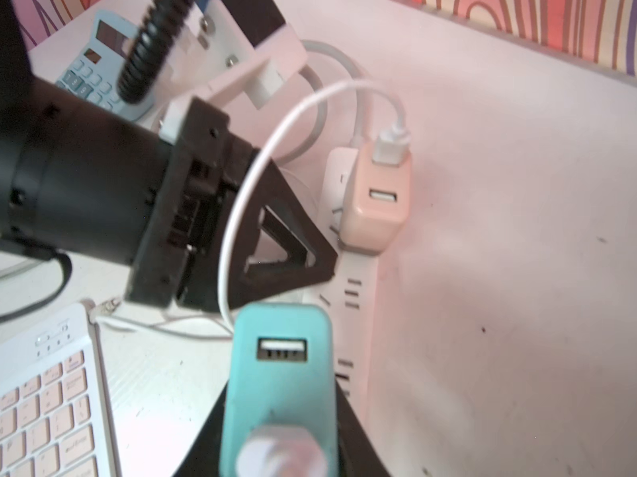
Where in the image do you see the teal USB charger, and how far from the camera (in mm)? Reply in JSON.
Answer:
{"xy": [278, 324], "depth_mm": 75}

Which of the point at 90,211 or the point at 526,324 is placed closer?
the point at 90,211

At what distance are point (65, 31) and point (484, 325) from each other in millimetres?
590

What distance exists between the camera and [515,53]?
0.258 m

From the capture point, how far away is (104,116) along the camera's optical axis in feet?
0.293

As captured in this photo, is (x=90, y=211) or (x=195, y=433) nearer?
(x=90, y=211)

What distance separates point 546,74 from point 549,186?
4.12 inches

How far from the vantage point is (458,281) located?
7.18 inches

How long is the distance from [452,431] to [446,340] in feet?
0.140

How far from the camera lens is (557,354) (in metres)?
0.165

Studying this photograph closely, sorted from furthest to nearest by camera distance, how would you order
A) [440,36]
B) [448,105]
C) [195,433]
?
[440,36] > [448,105] > [195,433]

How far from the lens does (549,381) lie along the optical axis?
0.161m

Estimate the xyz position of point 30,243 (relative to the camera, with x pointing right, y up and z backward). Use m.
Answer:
(-0.104, -0.002, -0.083)

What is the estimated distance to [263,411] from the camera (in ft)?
0.219

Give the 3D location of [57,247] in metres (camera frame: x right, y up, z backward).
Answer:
(-0.097, -0.003, -0.087)

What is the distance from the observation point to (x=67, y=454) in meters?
0.146

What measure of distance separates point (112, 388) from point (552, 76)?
0.401 meters

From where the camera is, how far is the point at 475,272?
184mm
